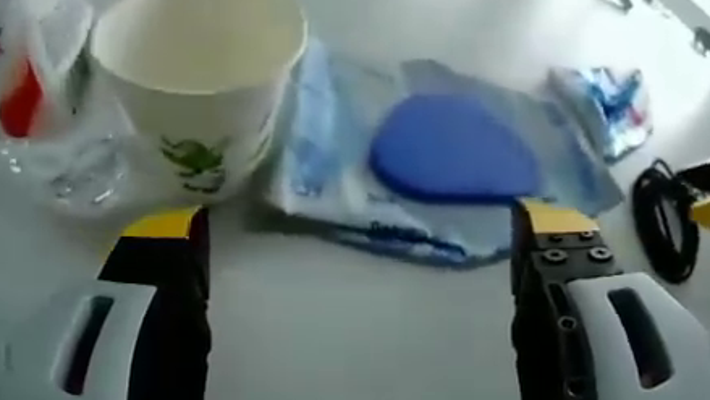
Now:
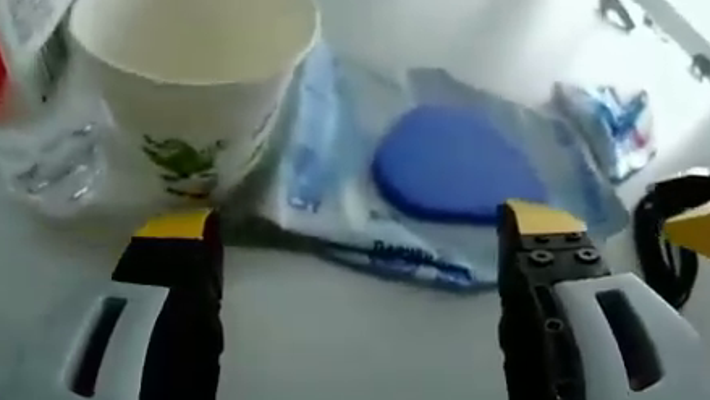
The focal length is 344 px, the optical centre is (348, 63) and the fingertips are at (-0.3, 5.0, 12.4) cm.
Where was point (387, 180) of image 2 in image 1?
[383, 166]
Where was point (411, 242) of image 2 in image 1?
[406, 222]
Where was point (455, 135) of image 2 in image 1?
[447, 121]
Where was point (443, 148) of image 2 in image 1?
[437, 134]
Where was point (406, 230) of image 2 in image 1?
[402, 211]
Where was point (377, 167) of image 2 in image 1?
[374, 155]
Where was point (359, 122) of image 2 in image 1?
[356, 114]
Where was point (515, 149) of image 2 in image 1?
[506, 132]
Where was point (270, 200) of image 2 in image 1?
[275, 189]
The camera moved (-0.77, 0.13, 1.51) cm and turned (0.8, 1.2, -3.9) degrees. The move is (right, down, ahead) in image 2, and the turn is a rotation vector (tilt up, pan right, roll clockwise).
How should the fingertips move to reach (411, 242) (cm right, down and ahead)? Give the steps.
Match in image 1: (406, 222)
Lens distortion: too large to triangulate
Depth by eye ≈ 13.0 cm
Right of the camera ≈ 2.7 cm
Down from the camera ≈ 7.6 cm
Offset = (right, down, depth) - fingertips = (2.7, 7.6, 13.0) - (-0.3, 5.0, 12.4) = (3.0, 2.6, 0.6) cm
Would the fingertips close on that exact spot? no
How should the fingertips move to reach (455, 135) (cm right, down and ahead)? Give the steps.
Match in image 1: (447, 121)
Lens distortion: too large to triangulate
Depth by eye ≈ 18.2 cm
Right of the camera ≈ 5.9 cm
Down from the camera ≈ 4.0 cm
Offset = (right, down, depth) - fingertips = (5.9, 4.0, 18.2) - (-0.3, 5.0, 12.4) = (6.2, -1.0, 5.8) cm
Would the fingertips close on that exact spot? no
